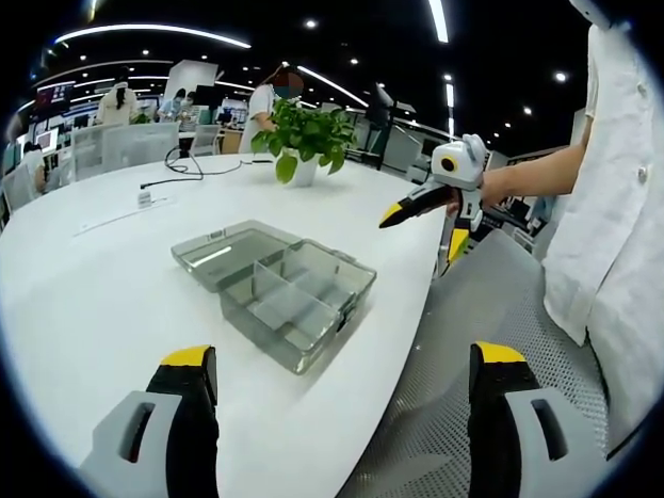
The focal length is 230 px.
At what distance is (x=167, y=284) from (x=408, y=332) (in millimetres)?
323

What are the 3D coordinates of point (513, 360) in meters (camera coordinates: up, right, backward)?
(-0.052, 0.082, -0.068)

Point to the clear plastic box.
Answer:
[288, 299]

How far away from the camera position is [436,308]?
0.31m

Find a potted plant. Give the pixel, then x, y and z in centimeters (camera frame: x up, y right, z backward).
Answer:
(304, 139), at (34.8, -9.0, -65.0)

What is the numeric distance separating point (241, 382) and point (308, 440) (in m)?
0.08

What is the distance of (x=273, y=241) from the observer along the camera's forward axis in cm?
34.3

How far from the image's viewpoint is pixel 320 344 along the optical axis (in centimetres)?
18.5

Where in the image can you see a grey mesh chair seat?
(474, 315)

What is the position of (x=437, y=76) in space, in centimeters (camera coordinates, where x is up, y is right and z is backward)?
(344.7, 204.9, -310.7)

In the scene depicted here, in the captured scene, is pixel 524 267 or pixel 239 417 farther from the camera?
pixel 524 267

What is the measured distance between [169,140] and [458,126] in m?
6.21

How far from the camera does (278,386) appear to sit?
17.1 cm

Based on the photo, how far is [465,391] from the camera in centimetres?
14.3

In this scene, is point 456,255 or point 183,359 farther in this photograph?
point 456,255

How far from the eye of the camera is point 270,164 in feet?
3.43

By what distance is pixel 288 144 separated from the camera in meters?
0.66

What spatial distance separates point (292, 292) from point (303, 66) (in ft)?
18.92

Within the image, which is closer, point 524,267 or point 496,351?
point 496,351

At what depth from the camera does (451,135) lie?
4.96 m
